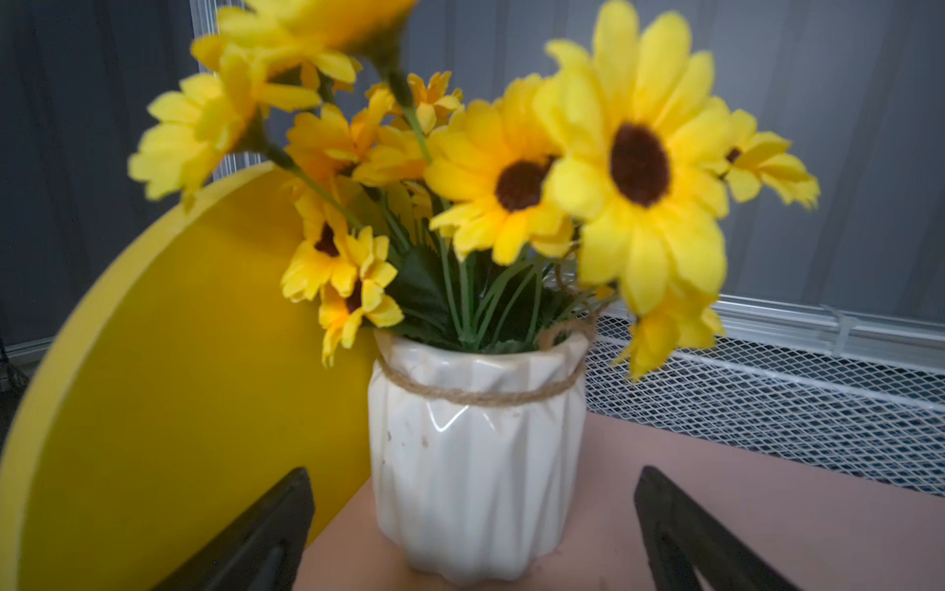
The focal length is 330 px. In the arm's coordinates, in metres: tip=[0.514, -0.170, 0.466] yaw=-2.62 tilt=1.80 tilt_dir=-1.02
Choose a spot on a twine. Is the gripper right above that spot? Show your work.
Twine: at (475, 396)
Spot straight below the gripper: (473, 482)
Offset right in the image ≈ -0.001 m
Offset up in the image ≈ 0.008 m
Image right, in the arm's axes = (cos(yaw), sin(yaw)) = (cos(-2.62), sin(-2.62)) = (-0.867, -0.498)
Image up, in the arm's axes = (-sin(yaw), cos(yaw)) = (0.498, -0.867)
Move = offset right × image right + offset up × image up = -0.001 × (-0.867, -0.498) + 0.008 × (0.498, -0.867) = (0.005, -0.006) m
Goal = tip + move = (0.514, -0.170) + (0.005, -0.006) = (0.519, -0.176) m
Length of the move = √(0.005² + (-0.006)²) = 0.008 m
Lined up (within 0.02 m)? 0.008 < 0.02, so yes
